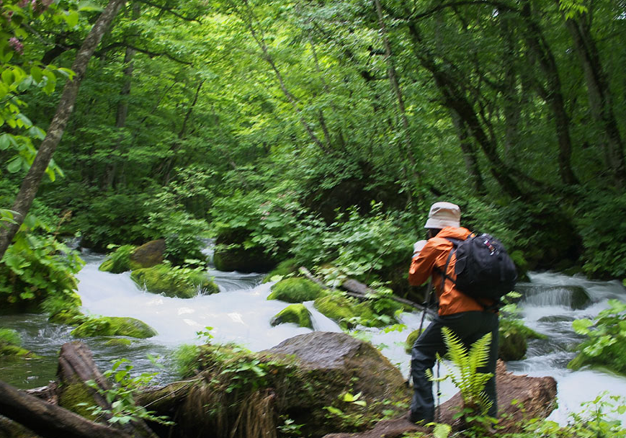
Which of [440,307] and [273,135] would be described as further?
[273,135]

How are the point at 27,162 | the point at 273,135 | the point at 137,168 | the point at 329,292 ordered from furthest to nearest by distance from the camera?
the point at 137,168
the point at 273,135
the point at 329,292
the point at 27,162

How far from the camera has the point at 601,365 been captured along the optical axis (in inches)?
257

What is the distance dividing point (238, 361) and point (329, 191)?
925 centimetres

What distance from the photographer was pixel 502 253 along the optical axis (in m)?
3.55

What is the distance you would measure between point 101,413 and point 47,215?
12022 mm

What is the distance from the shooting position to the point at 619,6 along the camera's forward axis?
47.8 ft

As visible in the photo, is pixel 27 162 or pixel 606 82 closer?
pixel 27 162

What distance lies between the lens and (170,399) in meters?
4.67

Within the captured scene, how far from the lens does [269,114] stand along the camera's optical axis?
57.8ft

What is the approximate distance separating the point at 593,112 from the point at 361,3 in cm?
744

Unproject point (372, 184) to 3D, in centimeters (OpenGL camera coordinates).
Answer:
(169, 98, -1336)

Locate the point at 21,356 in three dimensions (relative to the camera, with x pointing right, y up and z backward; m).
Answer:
(-3.76, -1.78, -6.29)

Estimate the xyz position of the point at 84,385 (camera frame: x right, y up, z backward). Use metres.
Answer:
(-1.98, -1.45, -4.21)

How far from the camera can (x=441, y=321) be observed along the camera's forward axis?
3.72 metres

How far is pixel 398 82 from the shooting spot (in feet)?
39.8

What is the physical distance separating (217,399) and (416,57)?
10.3 meters

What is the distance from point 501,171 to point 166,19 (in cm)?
1272

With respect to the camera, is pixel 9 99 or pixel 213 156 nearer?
pixel 9 99

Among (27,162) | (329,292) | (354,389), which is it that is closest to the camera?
(27,162)

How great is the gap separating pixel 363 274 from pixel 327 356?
18.6 ft

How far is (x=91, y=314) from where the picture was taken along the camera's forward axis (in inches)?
329

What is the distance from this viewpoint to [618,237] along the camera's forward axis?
1141 cm
